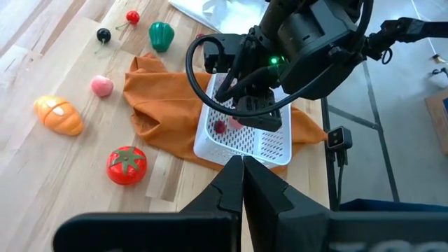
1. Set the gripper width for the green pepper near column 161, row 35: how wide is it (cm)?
4.7 centimetres.
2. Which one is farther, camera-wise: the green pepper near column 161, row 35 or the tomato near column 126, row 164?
The green pepper.
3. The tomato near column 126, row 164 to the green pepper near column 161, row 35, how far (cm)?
26.6 centimetres.
